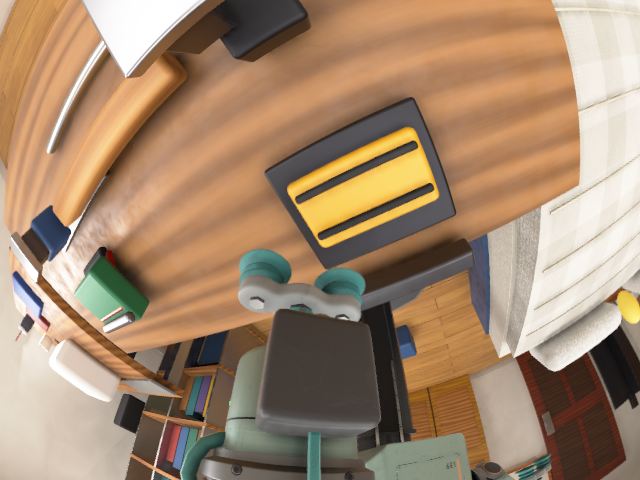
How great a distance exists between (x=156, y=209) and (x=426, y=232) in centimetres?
34.9

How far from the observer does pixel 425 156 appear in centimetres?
19.8

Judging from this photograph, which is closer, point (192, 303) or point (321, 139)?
point (321, 139)

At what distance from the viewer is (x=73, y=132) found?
0.200m

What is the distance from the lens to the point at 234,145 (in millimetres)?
232

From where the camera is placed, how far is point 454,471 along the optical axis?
1.177 feet

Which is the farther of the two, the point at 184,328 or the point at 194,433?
the point at 194,433

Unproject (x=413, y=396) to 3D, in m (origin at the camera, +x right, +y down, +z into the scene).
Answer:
(1.224, 2.050, 2.650)

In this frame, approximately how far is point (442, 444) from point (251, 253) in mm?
685

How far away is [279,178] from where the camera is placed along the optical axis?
232 mm

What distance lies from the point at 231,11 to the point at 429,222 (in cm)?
25.5

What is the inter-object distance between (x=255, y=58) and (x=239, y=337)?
67.55 inches

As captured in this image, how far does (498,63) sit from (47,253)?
60.0cm

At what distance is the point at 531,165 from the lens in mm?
224

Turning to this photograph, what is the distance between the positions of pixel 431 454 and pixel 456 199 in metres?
0.600

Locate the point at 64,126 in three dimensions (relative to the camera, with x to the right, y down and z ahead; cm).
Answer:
(-35.2, -15.6, 18.4)

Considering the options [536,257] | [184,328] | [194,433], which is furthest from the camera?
[194,433]

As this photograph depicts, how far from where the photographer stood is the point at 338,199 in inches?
8.78

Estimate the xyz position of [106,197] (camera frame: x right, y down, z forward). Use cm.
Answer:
(-30.9, -6.2, 26.3)

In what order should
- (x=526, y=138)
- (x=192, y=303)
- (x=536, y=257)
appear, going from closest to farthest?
(x=526, y=138)
(x=192, y=303)
(x=536, y=257)

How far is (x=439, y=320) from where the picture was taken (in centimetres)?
171.8

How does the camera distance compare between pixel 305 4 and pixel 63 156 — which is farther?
pixel 63 156

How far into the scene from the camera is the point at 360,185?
0.704 ft
